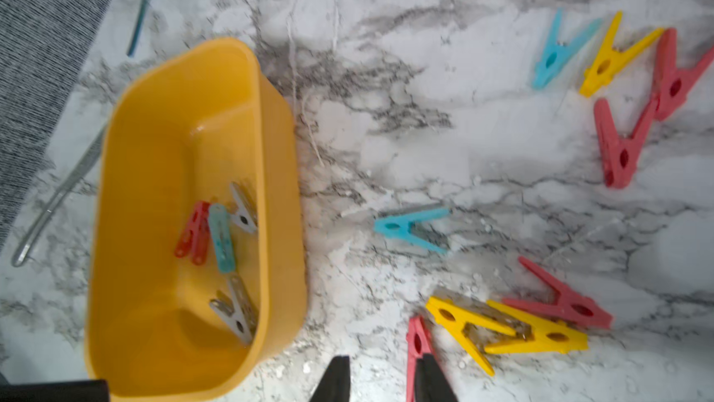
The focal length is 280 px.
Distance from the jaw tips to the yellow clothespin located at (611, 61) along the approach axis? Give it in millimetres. 143
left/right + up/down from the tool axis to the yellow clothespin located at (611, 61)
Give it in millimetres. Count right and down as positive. (149, -91)
